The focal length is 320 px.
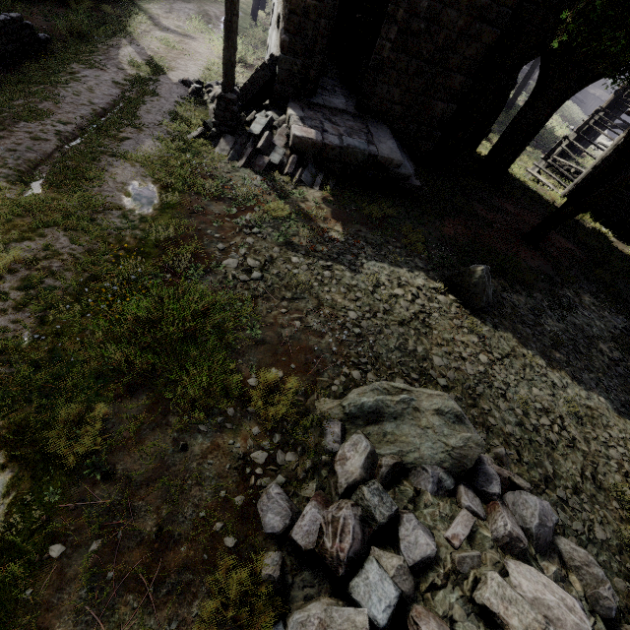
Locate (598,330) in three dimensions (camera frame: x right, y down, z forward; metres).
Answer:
(8.03, 0.43, 8.91)

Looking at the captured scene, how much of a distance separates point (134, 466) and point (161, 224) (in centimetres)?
449

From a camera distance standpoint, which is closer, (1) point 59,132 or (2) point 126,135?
(1) point 59,132

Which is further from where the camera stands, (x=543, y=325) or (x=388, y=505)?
(x=543, y=325)

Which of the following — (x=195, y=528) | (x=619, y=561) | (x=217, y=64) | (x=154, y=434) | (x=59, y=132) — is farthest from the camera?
(x=217, y=64)

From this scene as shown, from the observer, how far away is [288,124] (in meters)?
9.48

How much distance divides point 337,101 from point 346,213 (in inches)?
186

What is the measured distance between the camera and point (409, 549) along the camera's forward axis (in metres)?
3.33

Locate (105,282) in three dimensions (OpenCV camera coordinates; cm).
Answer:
(-323, -51, 486)

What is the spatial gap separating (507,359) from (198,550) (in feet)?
21.5

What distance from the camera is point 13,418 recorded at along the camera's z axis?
11.1 ft

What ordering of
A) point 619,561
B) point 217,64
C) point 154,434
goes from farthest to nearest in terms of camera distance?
point 217,64
point 619,561
point 154,434

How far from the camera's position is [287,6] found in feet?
27.4

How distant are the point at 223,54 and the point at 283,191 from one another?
350 centimetres

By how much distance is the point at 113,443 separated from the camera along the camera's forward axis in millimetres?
3635

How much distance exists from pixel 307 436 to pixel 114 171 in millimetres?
6779

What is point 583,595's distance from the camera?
3.91 m

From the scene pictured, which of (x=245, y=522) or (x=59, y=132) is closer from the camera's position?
(x=245, y=522)

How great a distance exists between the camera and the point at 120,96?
899 cm

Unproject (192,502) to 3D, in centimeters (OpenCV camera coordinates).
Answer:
(-137, 209, 352)

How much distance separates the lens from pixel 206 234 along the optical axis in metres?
6.47

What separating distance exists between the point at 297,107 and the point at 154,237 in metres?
6.67

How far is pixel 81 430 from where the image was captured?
143 inches
